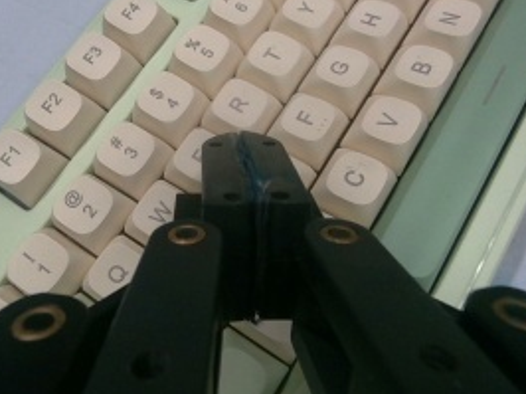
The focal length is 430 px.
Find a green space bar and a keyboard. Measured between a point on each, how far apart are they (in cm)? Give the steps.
Green space bar: at (418, 228), depth ≈ 10.2 cm
Keyboard: at (402, 64), depth ≈ 11.8 cm
Difference across the image ≈ 4.4 cm
Depth difference = 11.8 - 10.2 = 1.6 cm
Total distance = sqrt(difference across the image^2 + depth difference^2) = sqrt(4.4^2 + 1.6^2) = 4.7 cm
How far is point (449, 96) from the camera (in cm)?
11.8
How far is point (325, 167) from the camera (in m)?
0.11
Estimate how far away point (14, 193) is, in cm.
12.2
